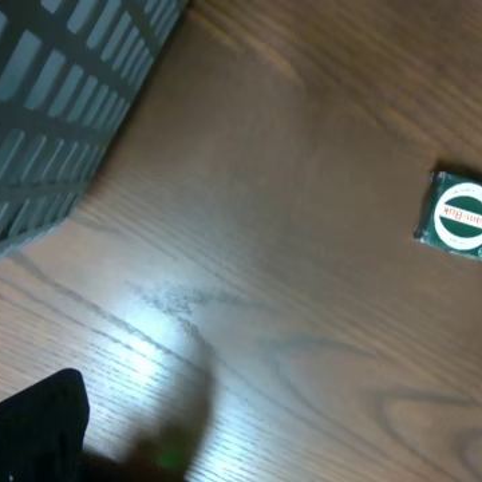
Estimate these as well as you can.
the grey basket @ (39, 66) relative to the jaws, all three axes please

Left: 3.9 inches / up: 2.4 inches / forward: 4.3 inches

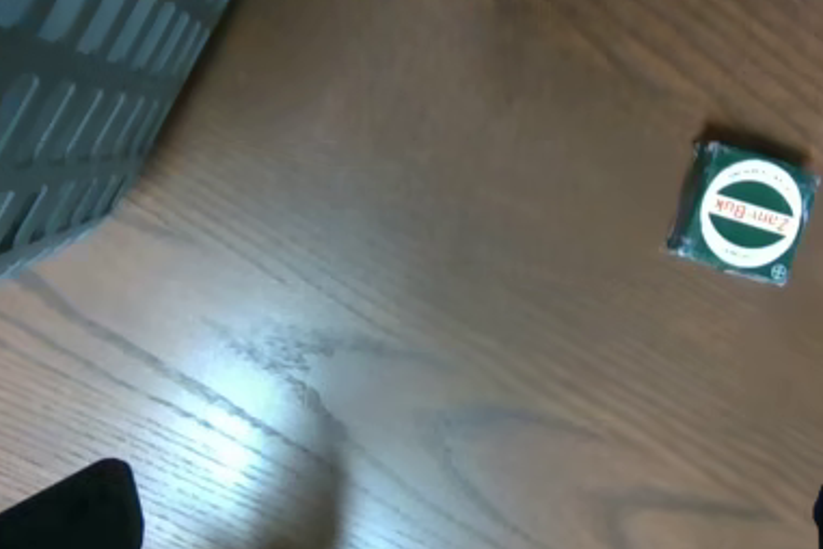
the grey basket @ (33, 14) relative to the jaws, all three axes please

Left: 4.2 inches / up: 2.0 inches / forward: 4.3 inches

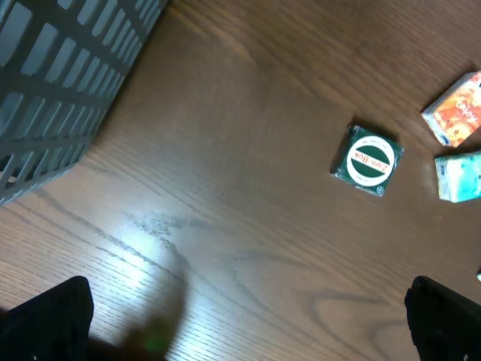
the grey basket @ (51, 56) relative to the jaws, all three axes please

Left: 4.1 inches / up: 2.2 inches / forward: 4.5 inches

